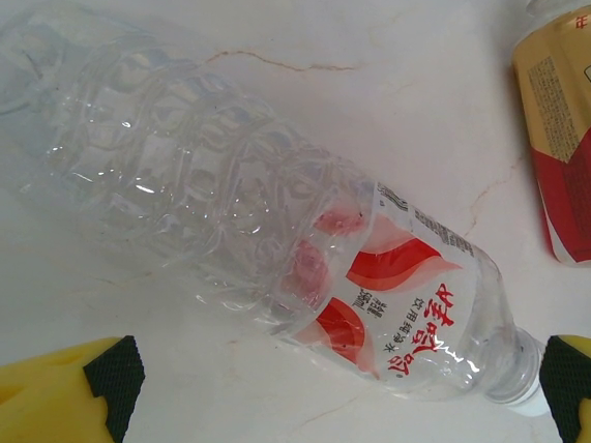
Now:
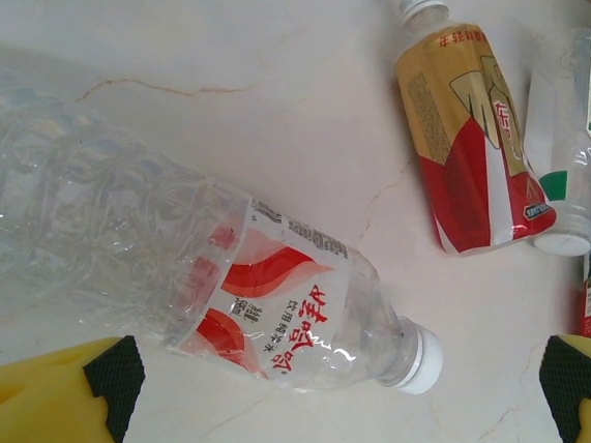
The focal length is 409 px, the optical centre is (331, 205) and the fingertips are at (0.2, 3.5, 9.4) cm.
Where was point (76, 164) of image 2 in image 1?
[211, 130]
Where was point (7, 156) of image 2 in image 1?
[147, 116]
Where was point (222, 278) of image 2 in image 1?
[347, 266]
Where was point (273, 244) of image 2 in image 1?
[401, 234]
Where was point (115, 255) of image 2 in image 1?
[242, 229]
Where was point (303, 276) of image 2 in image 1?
[431, 273]
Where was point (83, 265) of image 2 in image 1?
[210, 237]
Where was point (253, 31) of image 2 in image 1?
[365, 8]
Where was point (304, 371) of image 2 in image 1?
[422, 377]
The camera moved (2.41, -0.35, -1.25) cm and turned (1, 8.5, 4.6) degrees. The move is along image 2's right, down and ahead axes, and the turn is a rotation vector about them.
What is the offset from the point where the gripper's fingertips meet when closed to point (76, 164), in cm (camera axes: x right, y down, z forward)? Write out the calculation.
In image 1: (211, 130)
Lens distortion: small
With the camera's turn undone = (211, 130) rotated by (-1, -8.5, -4.6) degrees = (136, 146)
Parallax in x = 136 - 76 = 60 px
Pixels from centre = 136 - 331 = -195 px
Depth = (focal length · move right - pixels from centre · move ahead) / parallax = (409 · 2.41 - (-195) · (-1.25)) / 60 = (985.69 - 243.75) / 60 = 741.94 / 60 = 12.4 cm
Right of the camera = (x - centre x) · depth / focal length = (76 - 331) · 12.4 / 409 = -7.7 cm
Down from the camera = (y - centre y) · depth / focal length = (164 - 205) · 12.4 / 409 = -1.2 cm
Offset = (right, down, depth) - fingertips = (-7.7, -1.2, 12.4) - (0.2, 3.5, 9.4) = (-7.9, -4.7, 3.0) cm
If I closed now, would that point be between the fingertips? no
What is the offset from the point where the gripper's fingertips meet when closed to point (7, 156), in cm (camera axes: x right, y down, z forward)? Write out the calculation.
In image 1: (147, 116)
Lens distortion: small
With the camera's turn undone = (147, 116) rotated by (-1, -8.5, -4.6) degrees = (62, 135)
Parallax in x = 62 - 7 = 55 px
Pixels from centre = 62 - 331 = -269 px
Depth = (focal length · move right - pixels from centre · move ahead) / parallax = (409 · 2.41 - (-269) · (-1.25)) / 55 = (985.69 - 336.25) / 55 = 649.44 / 55 = 11.8 cm
Right of the camera ≈ -9.5 cm
Down from the camera ≈ -1.4 cm
Offset = (right, down, depth) - fingertips = (-9.5, -1.4, 11.8) - (0.2, 3.5, 9.4) = (-9.7, -4.9, 2.4) cm
If I closed now, would that point be between the fingertips? no
